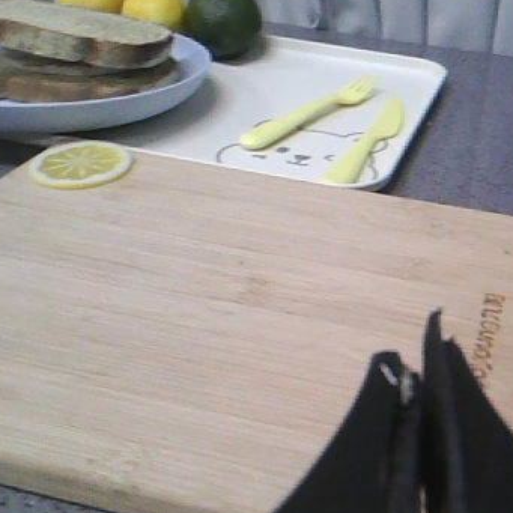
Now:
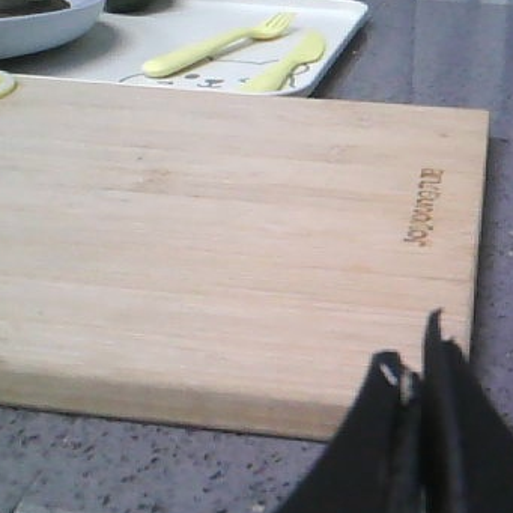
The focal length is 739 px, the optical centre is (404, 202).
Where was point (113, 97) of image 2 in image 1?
[216, 182]
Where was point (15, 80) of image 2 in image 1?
[131, 157]
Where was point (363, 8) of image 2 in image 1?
[441, 72]
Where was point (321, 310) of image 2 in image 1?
hidden
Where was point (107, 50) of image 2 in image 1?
[208, 110]
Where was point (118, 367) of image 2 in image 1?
[226, 502]
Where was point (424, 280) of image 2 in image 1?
hidden
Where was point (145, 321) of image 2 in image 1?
[247, 453]
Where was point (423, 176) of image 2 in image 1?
[486, 303]
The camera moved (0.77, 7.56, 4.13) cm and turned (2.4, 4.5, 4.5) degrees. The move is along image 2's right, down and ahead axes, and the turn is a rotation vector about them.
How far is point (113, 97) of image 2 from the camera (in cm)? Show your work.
Match in image 1: (216, 182)
Lens distortion: small
Corrected for the turn = (216, 182) rotated by (-2.4, -4.5, -4.5) degrees = (153, 230)
Shift in y = 230 - 97 = 133 px
Pixels from centre = 230 - 202 = 28 px
Depth = (focal length · move down - pixels from centre · move ahead) / shift = (739 · 7.56 - 28 · 4.13) / 133 = (5586.84 - 115.64) / 133 = 5471.2 / 133 = 41.1 cm
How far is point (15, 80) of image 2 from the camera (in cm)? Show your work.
Match in image 1: (131, 157)
Lens distortion: small
Corrected for the turn = (131, 157) rotated by (-2.4, -4.5, -4.5) degrees = (62, 212)
Shift in y = 212 - 80 = 132 px
Pixels from centre = 212 - 202 = 10 px
Depth = (focal length · move down - pixels from centre · move ahead) / shift = (739 · 7.56 - 10 · 4.13) / 132 = (5586.84 - 41.3) / 132 = 5545.54 / 132 = 42.0 cm
